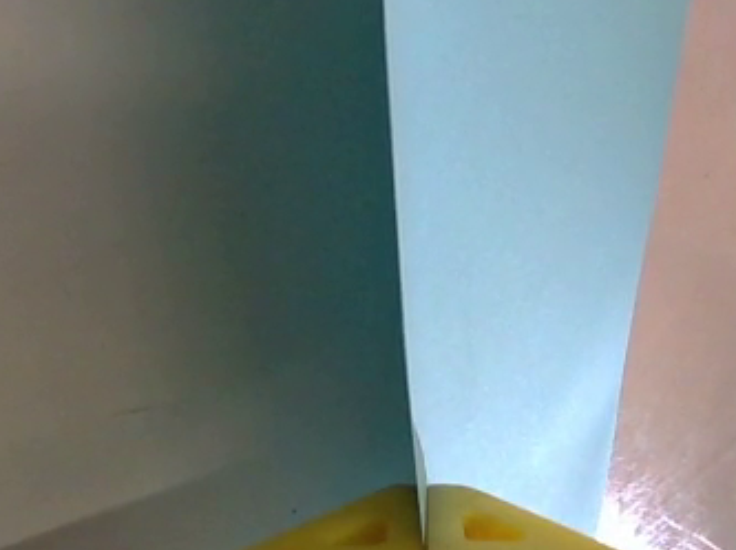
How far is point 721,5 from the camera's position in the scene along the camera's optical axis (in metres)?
0.14

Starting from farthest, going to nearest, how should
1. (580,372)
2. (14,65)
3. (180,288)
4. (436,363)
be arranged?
(580,372)
(436,363)
(180,288)
(14,65)

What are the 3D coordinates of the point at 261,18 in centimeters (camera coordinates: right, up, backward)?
(-1.1, 2.6, -8.8)

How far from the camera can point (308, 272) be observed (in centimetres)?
10.8

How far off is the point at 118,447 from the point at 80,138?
37 mm

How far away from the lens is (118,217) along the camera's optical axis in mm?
87

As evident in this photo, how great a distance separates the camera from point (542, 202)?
0.13 m

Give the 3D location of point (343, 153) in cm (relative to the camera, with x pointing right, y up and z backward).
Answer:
(-0.3, 1.4, -10.3)

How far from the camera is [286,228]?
0.10 metres

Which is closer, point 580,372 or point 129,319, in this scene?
point 129,319

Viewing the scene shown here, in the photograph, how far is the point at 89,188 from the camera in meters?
0.08

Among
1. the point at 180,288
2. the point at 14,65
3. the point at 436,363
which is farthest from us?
the point at 436,363

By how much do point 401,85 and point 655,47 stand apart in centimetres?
5.6

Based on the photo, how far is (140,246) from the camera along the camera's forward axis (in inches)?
3.57

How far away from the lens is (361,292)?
0.377ft

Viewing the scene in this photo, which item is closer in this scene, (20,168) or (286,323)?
(20,168)

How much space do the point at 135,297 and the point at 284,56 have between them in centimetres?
3.0

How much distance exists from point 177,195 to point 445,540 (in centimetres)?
4.3

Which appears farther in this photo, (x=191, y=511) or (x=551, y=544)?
(x=191, y=511)

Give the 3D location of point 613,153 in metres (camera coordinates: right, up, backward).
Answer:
(0.041, 0.020, -0.141)

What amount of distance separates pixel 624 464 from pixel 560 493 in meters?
0.03

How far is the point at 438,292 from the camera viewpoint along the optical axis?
0.410 feet
